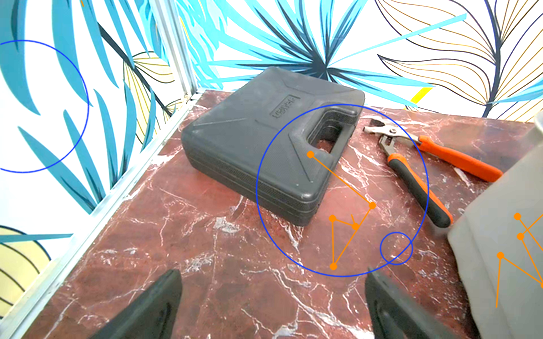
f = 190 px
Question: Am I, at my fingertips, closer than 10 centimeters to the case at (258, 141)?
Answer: No.

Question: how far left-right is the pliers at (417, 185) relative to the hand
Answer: Right: 19.0 centimeters.

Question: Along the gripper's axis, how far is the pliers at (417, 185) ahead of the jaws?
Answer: 14.8 centimeters.

